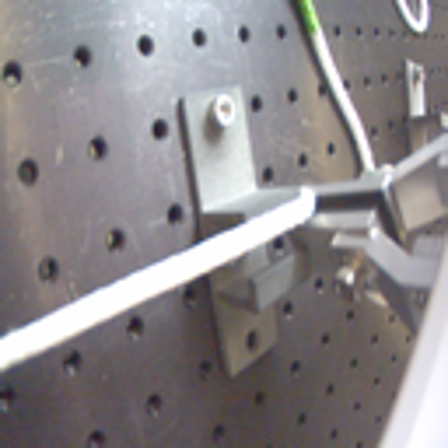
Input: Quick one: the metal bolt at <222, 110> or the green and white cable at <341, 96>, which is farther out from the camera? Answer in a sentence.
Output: As for the green and white cable at <341, 96> and the metal bolt at <222, 110>, the farther away is the green and white cable.
